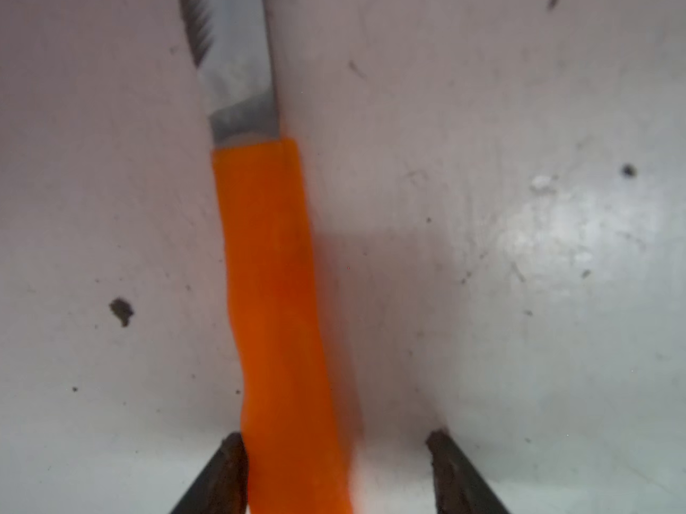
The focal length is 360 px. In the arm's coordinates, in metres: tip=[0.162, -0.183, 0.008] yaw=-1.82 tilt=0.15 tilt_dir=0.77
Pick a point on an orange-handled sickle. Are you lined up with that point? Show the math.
Orange-handled sickle: at (298, 461)
Going straight down, the gripper lands at: (333, 455)
Offset right in the picture ≈ -0.008 m
Offset up in the picture ≈ 0.009 m
Picture right, in the arm's axes = (cos(yaw), sin(yaw)) = (cos(-1.82), sin(-1.82)) = (-0.247, -0.969)
Picture up, in the arm's axes = (-sin(yaw), cos(yaw)) = (0.969, -0.247)
Move = offset right × picture right + offset up × picture up = -0.008 × (-0.247, -0.969) + 0.009 × (0.969, -0.247) = (0.011, 0.006) m
Goal = tip + move = (0.162, -0.183) + (0.011, 0.006) = (0.173, -0.177) m
Distance to move = √(0.011² + 0.006²) = 0.013 m
Lined up (within 0.02 m)? 0.013 < 0.02, so yes
